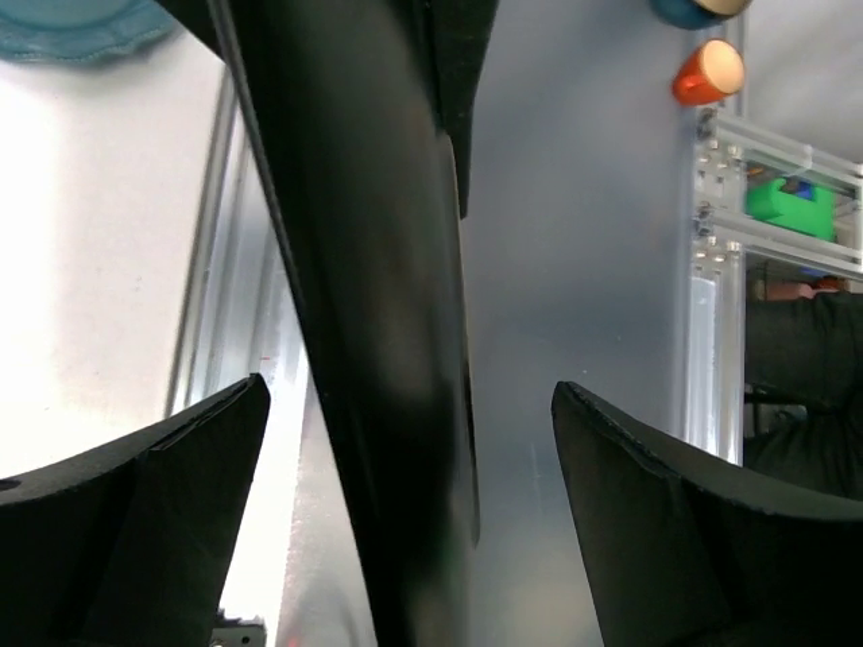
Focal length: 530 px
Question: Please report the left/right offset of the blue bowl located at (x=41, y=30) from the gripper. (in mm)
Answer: left 283

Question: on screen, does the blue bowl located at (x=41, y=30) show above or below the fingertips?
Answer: above

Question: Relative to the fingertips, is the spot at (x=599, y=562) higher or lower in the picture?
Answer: lower

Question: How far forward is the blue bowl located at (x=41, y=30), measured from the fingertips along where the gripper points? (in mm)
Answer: 326

